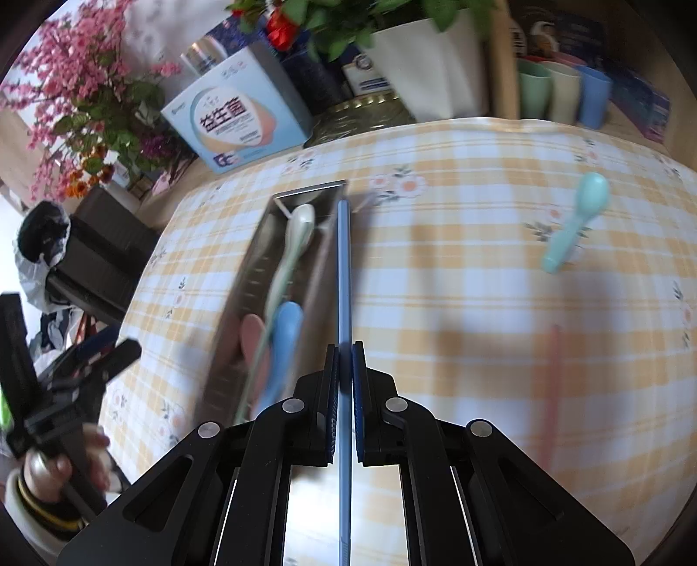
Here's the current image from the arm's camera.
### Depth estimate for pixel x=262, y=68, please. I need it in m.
Approximately 0.327 m

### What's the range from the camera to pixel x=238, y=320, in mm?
Approximately 241 mm

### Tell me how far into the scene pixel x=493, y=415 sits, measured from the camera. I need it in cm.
Approximately 14.9 cm

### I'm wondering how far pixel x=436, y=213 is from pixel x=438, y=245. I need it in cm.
Approximately 4.1 cm

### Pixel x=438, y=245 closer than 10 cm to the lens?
No

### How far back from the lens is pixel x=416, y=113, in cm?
Approximately 32.9 cm

